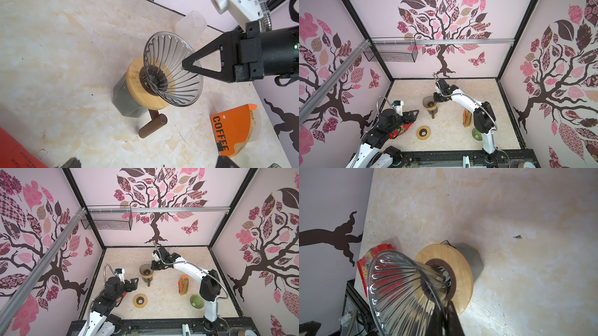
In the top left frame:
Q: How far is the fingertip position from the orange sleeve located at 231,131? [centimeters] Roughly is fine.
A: 39
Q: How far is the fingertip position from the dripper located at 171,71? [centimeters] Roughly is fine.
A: 19
